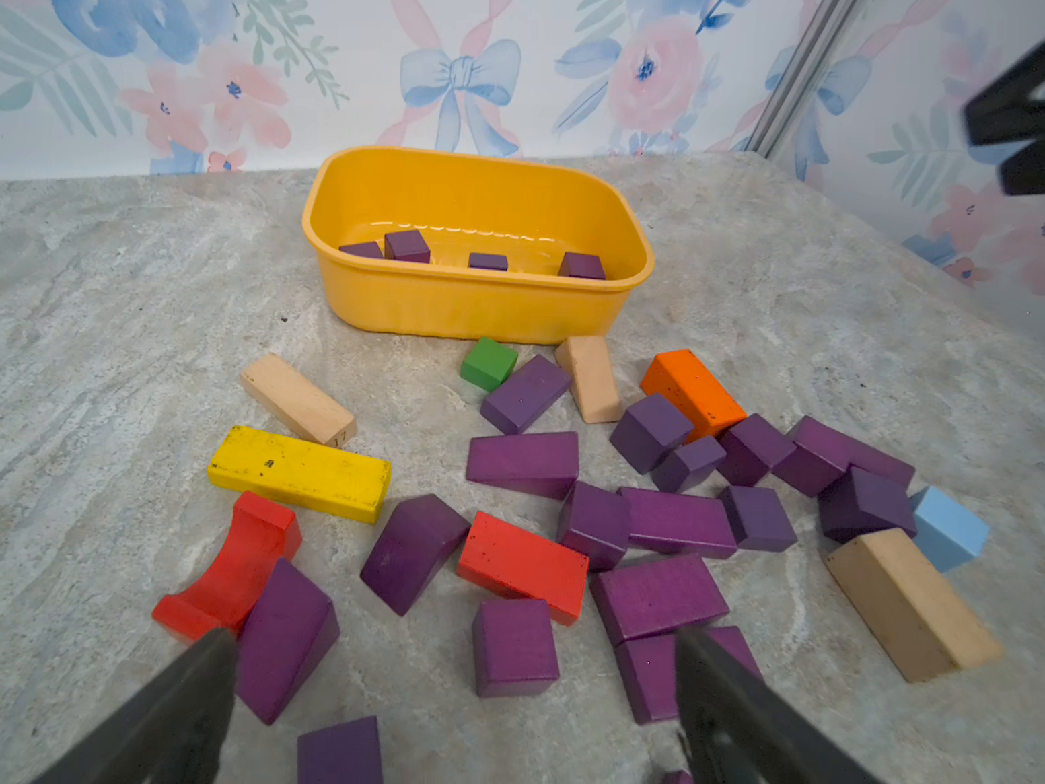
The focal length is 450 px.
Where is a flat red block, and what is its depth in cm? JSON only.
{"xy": [523, 566], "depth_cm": 21.8}
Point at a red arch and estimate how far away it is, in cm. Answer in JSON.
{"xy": [232, 570], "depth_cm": 20.5}
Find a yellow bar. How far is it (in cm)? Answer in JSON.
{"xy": [299, 473], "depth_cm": 23.5}
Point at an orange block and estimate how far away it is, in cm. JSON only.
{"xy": [691, 392], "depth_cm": 28.8}
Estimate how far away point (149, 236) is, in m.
0.372
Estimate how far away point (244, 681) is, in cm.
18.3
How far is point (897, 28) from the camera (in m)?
0.552
